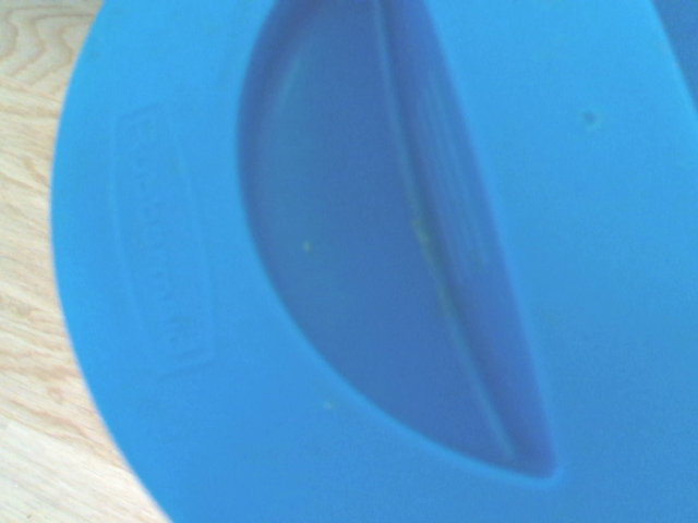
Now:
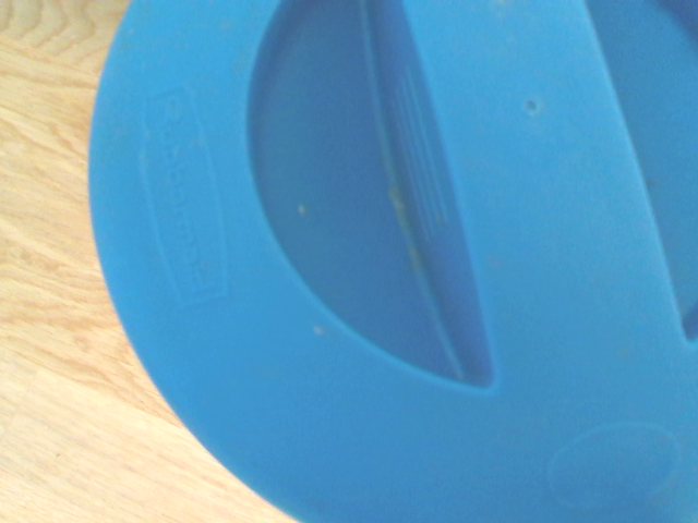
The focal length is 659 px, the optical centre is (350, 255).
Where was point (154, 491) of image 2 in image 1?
out of view
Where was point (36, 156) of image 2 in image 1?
[9, 192]
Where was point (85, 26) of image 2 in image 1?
[63, 53]
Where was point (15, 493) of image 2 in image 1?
out of view
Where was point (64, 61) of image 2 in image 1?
[40, 90]
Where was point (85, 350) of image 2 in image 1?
[59, 402]
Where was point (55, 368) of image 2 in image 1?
[26, 422]
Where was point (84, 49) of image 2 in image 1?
[61, 77]
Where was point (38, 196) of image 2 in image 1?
[11, 235]
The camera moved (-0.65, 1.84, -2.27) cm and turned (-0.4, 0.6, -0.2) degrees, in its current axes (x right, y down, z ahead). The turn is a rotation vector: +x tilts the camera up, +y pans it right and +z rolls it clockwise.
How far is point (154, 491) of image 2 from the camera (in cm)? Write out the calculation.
In image 1: out of view, so can't triangulate
Estimated depth ≈ 31.7 cm
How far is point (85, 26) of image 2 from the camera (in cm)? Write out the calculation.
In image 1: (63, 53)
Lens distortion: small
Corrected for the turn = (63, 53) rotated by (0.4, -0.6, 0.2) degrees = (55, 46)
Parallax in x = 55 − 85 = -30 px
Pixels from centre = 55 − 350 = -295 px
Depth = (focal length × move right − pixels from centre × move ahead) ÷ parallax = (659 × (-0.65) − (-295) × (-2.27)) ÷ (-30) = (-428.35 − 669.65) ÷ (-30) = -1098 ÷ (-30) = 36.6 cm
